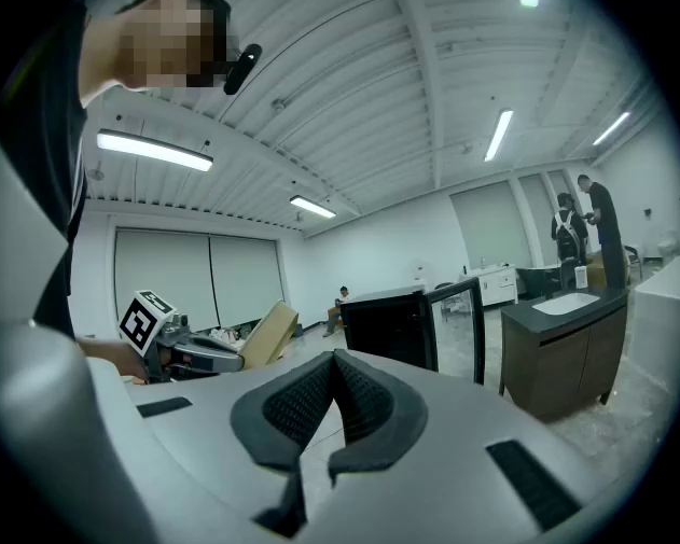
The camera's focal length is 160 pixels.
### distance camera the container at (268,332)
0.25 m

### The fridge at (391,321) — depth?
0.72 m

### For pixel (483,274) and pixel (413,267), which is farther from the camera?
pixel (413,267)

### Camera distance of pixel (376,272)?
3.95 m

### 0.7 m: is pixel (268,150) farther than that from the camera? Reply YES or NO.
YES

